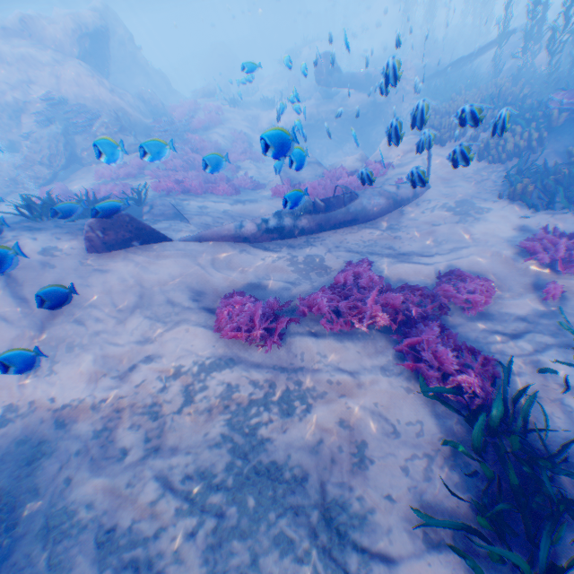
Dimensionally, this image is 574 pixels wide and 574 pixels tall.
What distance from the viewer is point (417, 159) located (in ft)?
37.9

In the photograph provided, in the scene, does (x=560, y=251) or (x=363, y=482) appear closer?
(x=363, y=482)

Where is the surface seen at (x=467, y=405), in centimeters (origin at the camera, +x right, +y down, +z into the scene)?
(277, 182, 439)

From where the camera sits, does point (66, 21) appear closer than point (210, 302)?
No

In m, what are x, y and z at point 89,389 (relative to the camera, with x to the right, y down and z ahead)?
(-3.43, 1.78, 4.98)

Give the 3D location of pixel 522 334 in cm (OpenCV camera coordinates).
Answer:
(443, 89, 541)

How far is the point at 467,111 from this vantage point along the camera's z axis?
5316 mm

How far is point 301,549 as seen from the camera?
357 centimetres

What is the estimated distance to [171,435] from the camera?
4.40 m

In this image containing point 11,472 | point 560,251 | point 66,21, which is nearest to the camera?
point 11,472

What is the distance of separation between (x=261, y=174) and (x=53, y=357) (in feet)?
45.6

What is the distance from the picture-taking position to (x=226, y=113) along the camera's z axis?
2177 centimetres

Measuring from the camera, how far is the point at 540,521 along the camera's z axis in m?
3.53

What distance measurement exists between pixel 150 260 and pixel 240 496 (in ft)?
17.3

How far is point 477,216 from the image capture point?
27.4 feet

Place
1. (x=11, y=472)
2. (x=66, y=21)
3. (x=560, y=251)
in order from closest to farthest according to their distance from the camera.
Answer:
(x=11, y=472), (x=560, y=251), (x=66, y=21)

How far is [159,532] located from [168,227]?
683 centimetres

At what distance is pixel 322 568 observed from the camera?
343 cm

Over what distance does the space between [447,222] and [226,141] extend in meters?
15.8

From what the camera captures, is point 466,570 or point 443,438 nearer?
point 466,570

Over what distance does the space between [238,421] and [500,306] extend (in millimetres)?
5672

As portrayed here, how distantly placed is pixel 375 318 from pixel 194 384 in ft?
11.8

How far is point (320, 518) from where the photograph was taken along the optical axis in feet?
12.4
